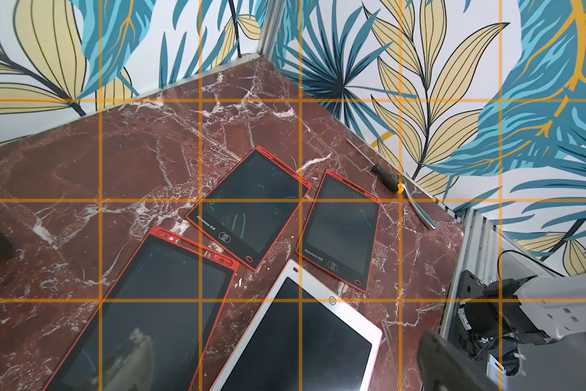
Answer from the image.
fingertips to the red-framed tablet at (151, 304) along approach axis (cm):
19.0
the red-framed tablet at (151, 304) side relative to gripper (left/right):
left
